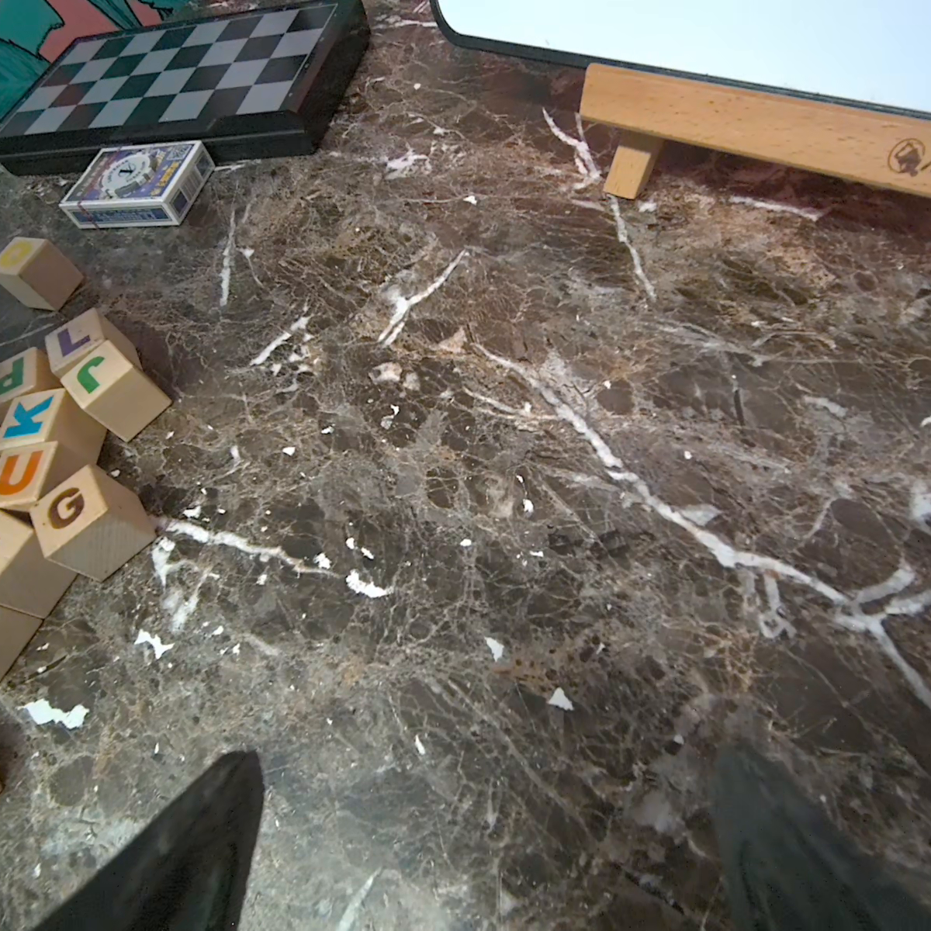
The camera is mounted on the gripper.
Would cropping away the left half of the photo leave the letter block near (x=94, y=528) in it?
Answer: No
To move the letter block near (x=94, y=528) to the centre of the picture, should it be slid left or right?
Answer: Right
